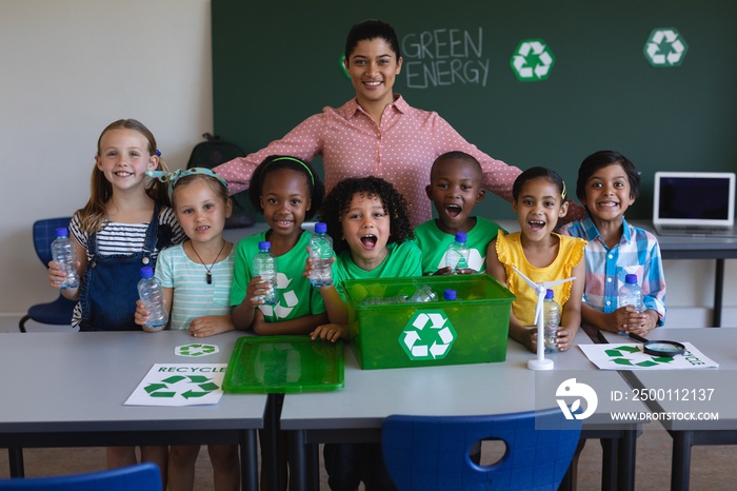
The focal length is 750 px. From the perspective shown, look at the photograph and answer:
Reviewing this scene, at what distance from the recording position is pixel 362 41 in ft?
8.52

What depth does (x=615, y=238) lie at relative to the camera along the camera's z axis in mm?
2449

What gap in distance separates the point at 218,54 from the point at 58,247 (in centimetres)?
226

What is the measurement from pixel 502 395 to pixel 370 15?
10.1 ft

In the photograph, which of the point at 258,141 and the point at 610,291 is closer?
the point at 610,291

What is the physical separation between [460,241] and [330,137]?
751mm

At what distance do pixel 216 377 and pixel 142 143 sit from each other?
0.97 metres

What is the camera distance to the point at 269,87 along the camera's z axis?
4375mm

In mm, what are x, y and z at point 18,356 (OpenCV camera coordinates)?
(-981, 311, 2088)

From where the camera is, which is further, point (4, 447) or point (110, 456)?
point (110, 456)

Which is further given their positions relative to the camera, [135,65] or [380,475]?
[135,65]

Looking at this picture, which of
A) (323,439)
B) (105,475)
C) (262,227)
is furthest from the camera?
(262,227)

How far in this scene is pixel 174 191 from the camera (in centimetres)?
238

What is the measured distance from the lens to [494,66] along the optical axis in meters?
4.37

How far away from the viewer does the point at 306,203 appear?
7.66 feet

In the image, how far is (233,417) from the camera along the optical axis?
1639 millimetres

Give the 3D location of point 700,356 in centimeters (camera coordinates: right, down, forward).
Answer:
(89, 30, 201)

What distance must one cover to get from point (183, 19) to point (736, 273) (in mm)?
3730

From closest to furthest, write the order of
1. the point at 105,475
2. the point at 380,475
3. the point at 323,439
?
the point at 105,475, the point at 323,439, the point at 380,475

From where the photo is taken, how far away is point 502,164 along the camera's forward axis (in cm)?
272

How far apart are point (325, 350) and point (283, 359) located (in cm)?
13

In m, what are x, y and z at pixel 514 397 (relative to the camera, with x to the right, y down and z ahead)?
(0.34, 0.35, 1.74)

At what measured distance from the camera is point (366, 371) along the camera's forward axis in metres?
1.91
